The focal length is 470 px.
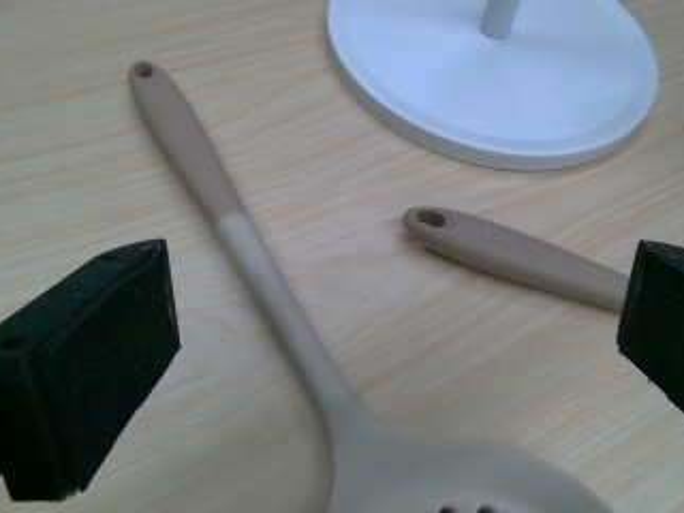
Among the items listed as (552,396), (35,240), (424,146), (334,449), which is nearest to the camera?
(334,449)

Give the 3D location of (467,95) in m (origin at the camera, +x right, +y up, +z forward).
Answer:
(0.071, 0.091, 0.258)

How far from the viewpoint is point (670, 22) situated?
0.33 meters

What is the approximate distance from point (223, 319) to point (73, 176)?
0.11m

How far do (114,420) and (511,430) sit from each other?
15.4 cm

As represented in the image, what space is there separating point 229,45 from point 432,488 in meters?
0.26

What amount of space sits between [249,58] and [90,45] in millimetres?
89

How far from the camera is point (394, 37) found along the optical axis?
10.91 inches

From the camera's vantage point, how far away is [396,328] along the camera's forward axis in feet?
0.66

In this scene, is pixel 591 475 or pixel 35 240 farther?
pixel 35 240

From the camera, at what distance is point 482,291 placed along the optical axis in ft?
0.69

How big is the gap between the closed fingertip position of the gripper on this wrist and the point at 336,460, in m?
0.09

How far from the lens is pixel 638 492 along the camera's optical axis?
6.76 inches

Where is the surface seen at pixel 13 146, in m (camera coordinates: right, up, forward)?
(-0.160, 0.054, 0.234)

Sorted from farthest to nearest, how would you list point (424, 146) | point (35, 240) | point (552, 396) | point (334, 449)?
point (424, 146) → point (35, 240) → point (552, 396) → point (334, 449)

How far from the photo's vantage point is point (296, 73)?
0.890 ft

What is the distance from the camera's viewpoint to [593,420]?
0.18 meters

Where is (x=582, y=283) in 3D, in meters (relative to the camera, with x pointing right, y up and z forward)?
(0.108, -0.012, 0.201)

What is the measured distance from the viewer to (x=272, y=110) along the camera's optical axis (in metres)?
0.26

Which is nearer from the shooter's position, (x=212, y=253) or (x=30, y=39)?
(x=212, y=253)

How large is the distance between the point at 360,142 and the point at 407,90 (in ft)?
0.14

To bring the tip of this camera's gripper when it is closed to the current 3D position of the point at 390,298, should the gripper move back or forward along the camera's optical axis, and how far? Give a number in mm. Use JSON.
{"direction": "forward", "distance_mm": 95}

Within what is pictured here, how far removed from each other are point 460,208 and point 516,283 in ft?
0.15

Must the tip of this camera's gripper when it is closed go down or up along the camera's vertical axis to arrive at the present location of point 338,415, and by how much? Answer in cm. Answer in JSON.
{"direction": "down", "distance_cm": 5.6}

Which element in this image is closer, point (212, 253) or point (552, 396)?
point (552, 396)

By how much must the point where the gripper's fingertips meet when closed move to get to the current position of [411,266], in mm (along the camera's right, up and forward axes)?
(17, -2, 104)

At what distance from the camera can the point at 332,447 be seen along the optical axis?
6.88 inches
